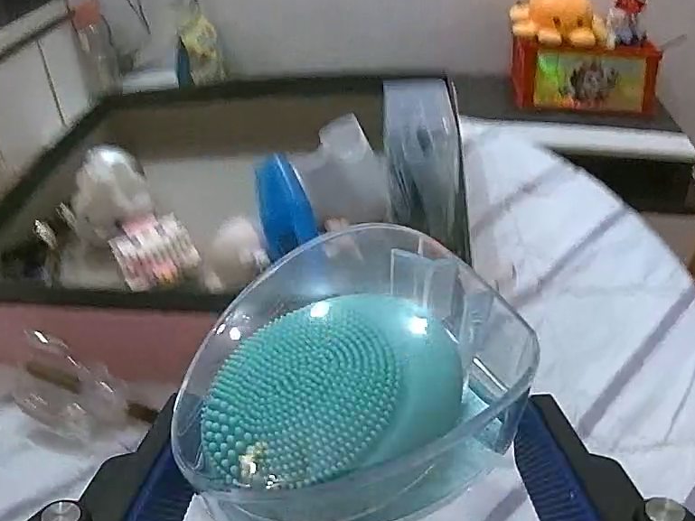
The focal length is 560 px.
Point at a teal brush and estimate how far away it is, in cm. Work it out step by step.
Position in the image: (346, 384)
Opposite edges: (201, 434), (454, 345)
Span in pixels = sqrt((454 - 201)**2 + (434 - 345)**2) = 268 px
Real span ~ 4.9 cm
Distance from the camera = focal length * real span / span in pixels = 560 * 4.9 / 268 = 10.2 cm
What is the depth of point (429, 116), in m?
0.24
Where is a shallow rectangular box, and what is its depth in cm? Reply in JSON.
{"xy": [195, 143], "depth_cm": 41.7}
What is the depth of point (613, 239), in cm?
30.2
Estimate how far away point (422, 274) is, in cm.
11.3
